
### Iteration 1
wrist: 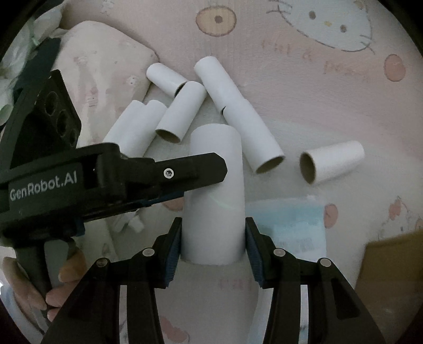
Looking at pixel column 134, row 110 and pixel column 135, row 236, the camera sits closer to pixel column 135, row 236.
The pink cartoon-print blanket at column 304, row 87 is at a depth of 0.221 metres.
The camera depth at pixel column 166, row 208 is 0.211 metres.
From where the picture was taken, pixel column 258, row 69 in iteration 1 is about 0.223 metres away.

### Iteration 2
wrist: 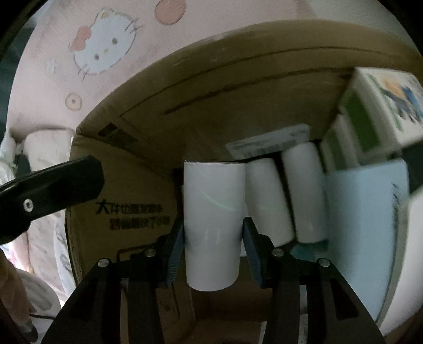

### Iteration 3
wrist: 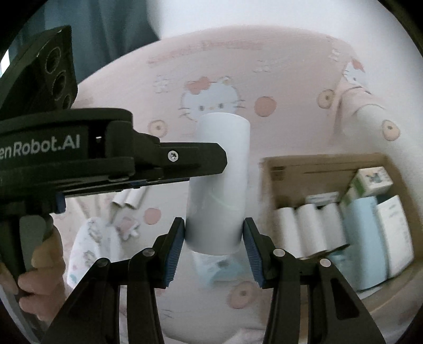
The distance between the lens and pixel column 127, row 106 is 0.447 metres.
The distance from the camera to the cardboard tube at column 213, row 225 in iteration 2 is 0.096 metres.

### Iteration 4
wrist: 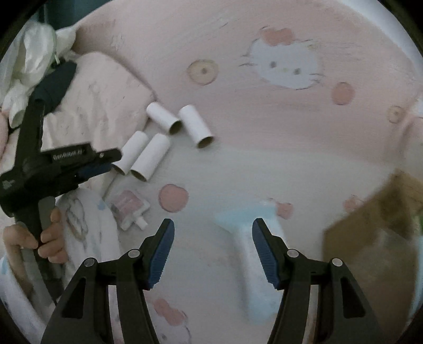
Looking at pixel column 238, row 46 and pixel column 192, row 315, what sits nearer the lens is pixel column 192, row 315.
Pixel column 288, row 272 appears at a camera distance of 0.065 metres.
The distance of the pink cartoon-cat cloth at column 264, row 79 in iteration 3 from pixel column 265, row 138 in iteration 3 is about 0.196 metres.
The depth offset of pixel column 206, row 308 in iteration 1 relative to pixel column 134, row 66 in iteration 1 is -0.083 metres.
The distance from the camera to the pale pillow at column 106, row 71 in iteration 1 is 0.223 metres.
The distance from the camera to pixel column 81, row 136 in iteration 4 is 0.264 metres.
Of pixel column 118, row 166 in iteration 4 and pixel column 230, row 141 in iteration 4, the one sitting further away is pixel column 230, row 141 in iteration 4.
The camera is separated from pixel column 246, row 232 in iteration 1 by 0.101 metres.
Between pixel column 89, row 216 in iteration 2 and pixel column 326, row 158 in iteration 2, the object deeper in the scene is pixel column 326, row 158 in iteration 2.
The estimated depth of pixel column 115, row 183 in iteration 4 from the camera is 0.293 metres.
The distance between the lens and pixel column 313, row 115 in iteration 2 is 0.105 metres.
